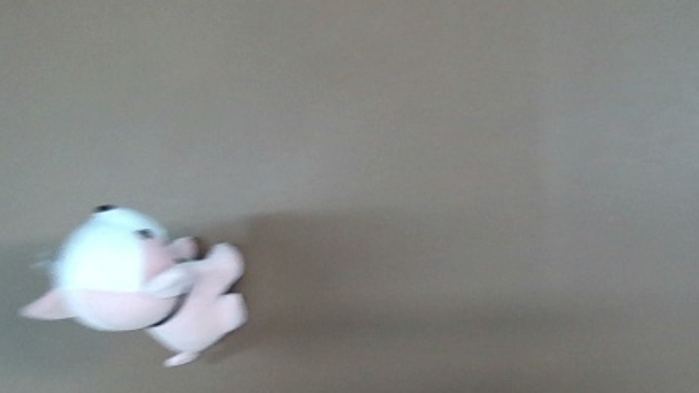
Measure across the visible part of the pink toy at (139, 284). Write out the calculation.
Physical size ≈ 19.5 cm
Edge pixels: (58, 256), (246, 321)
Size in pixels = √((246 − 58)² + (321 − 256)²) = 199 px
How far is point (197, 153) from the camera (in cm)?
68.1
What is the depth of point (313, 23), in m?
0.623
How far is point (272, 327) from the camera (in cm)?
68.1
